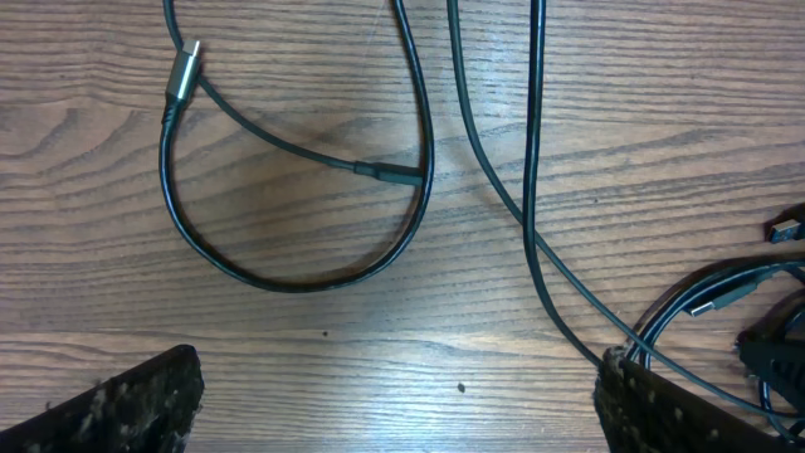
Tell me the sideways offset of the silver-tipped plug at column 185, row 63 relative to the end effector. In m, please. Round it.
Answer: The lateral offset of the silver-tipped plug at column 185, row 63 from the gripper fingertips is 0.10 m left.
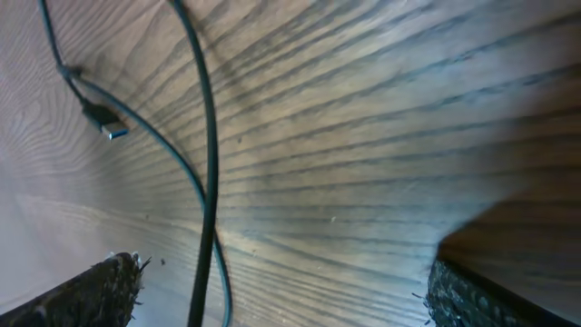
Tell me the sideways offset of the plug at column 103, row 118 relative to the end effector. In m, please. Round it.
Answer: The lateral offset of the plug at column 103, row 118 from the gripper fingertips is 0.13 m left.
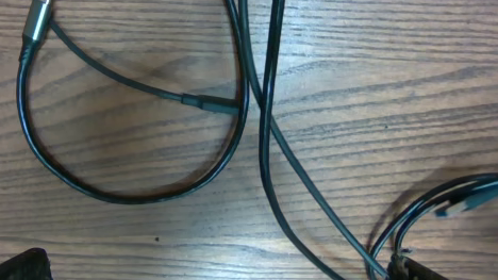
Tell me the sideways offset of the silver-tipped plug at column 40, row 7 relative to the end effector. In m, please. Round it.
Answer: The lateral offset of the silver-tipped plug at column 40, row 7 from the gripper fingertips is 0.10 m left.
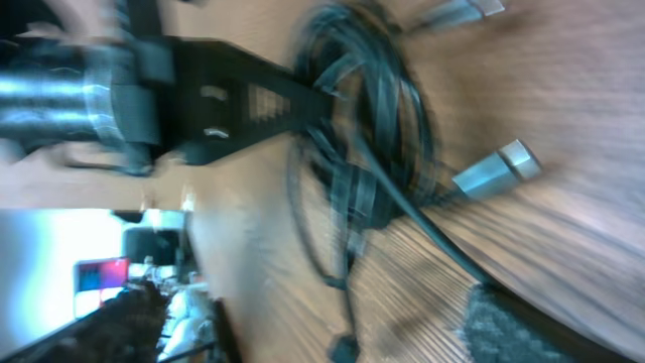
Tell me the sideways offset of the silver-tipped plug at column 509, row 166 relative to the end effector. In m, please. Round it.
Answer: The lateral offset of the silver-tipped plug at column 509, row 166 from the gripper fingertips is 0.08 m right.
